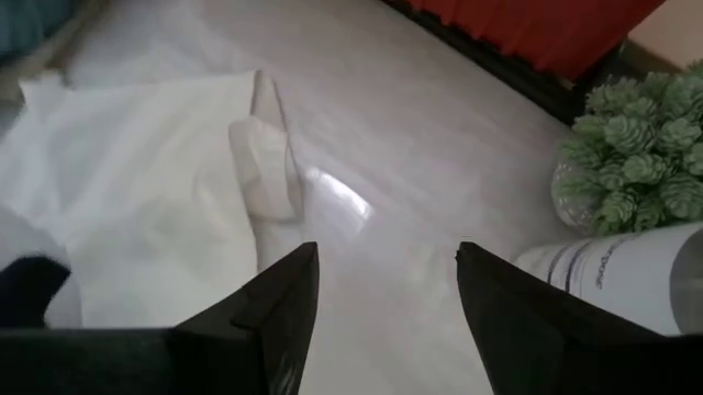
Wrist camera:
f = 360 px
(1) depth of the spot at <592, 300>
[m] Round it.
Solution: 0.19
(2) How far are the spot at <435, 72> and the spot at <6, 206> from each other? [m] Round it.
Solution: 0.43
(3) What's the distance from my viewpoint to the spot at <6, 206>? [m] Round it.
Solution: 0.33
(4) How far is the spot at <420, 337> from where the picture was taken? [m] Round it.
Solution: 0.30
